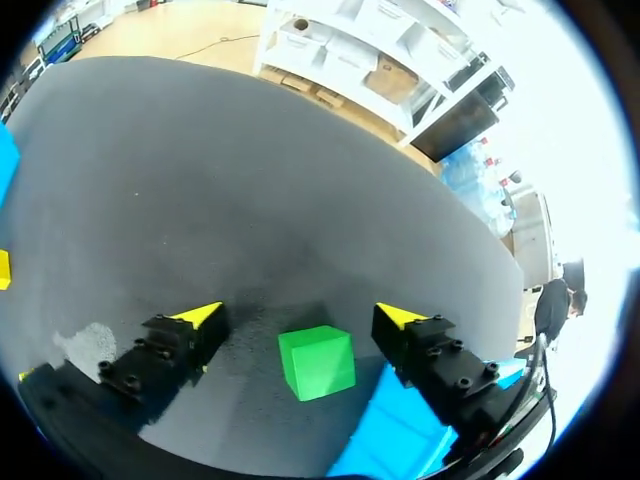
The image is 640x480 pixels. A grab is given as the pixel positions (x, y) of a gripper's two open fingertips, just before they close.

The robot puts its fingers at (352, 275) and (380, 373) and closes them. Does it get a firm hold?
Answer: No

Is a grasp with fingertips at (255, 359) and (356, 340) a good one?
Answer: Yes

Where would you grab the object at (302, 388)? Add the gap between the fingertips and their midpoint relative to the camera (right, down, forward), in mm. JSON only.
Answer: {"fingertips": [[294, 294], [328, 400]], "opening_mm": 72, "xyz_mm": [3, 66, 102]}

